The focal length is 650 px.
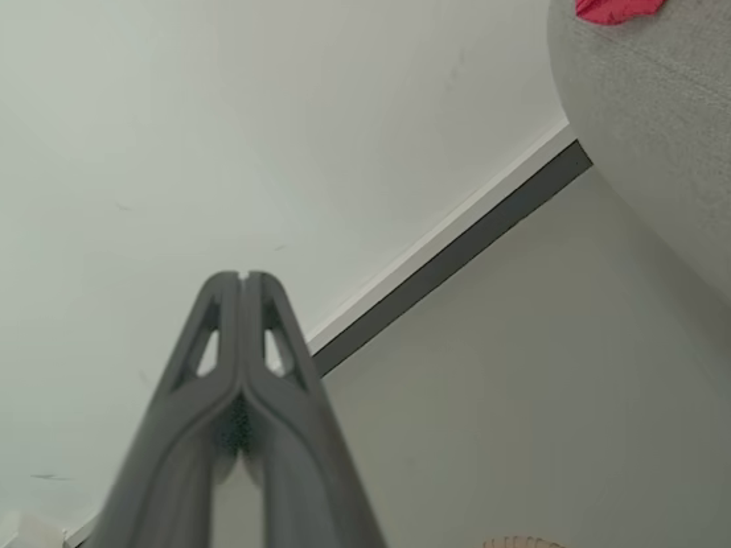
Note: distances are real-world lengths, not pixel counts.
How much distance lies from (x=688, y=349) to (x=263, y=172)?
0.444m

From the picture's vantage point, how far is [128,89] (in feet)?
2.104

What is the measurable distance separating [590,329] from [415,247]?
0.229 meters

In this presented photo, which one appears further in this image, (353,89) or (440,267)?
(440,267)

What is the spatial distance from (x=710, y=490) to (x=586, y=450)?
0.106 meters

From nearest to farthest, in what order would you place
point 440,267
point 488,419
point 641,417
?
point 641,417 → point 488,419 → point 440,267

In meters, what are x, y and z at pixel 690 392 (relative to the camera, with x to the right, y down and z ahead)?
(0.262, 0.096, 0.584)

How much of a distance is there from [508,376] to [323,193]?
0.285 meters

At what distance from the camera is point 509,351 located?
28.94 inches

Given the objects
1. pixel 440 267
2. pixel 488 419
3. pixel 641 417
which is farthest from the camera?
pixel 440 267

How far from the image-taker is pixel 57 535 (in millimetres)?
1019

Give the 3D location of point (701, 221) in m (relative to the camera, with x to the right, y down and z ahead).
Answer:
(0.160, -0.026, 0.342)

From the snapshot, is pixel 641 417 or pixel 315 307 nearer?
pixel 641 417

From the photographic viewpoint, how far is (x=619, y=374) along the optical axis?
0.636m

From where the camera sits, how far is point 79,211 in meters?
0.711

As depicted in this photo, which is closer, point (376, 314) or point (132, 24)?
point (132, 24)

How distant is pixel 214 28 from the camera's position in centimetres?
62.5

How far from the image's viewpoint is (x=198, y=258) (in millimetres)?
777

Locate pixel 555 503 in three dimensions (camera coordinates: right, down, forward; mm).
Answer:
(162, 199, 606)

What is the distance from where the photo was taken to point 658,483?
55.8 centimetres

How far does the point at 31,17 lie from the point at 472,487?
2.086 ft

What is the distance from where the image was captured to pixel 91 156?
0.676 m

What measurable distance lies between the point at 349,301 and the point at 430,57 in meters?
0.324
